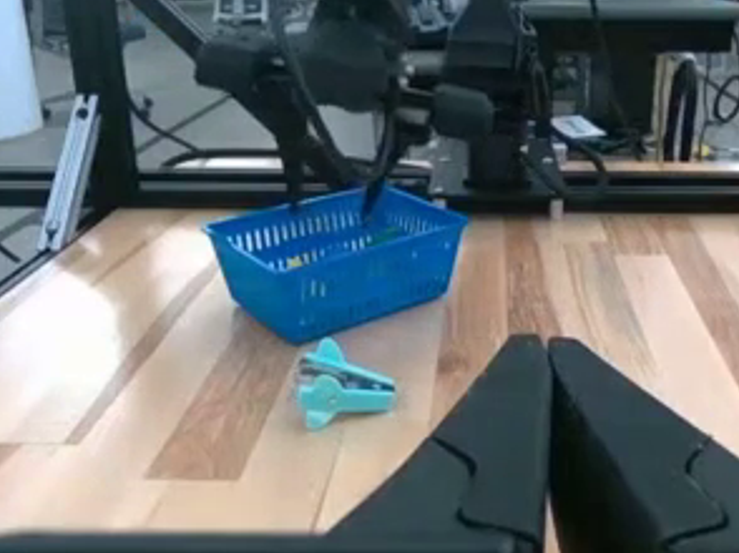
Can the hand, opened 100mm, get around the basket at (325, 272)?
nope
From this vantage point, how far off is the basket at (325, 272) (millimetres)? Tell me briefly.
498mm.
